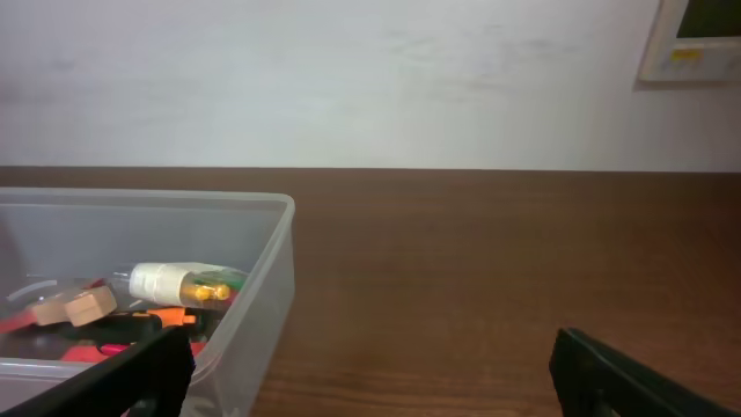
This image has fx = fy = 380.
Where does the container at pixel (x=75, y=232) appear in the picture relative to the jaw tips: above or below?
above
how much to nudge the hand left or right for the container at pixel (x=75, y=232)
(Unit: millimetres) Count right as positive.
-287
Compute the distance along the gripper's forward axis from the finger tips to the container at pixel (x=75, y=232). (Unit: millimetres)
247
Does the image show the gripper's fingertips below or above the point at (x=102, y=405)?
above
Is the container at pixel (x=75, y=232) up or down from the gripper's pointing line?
down
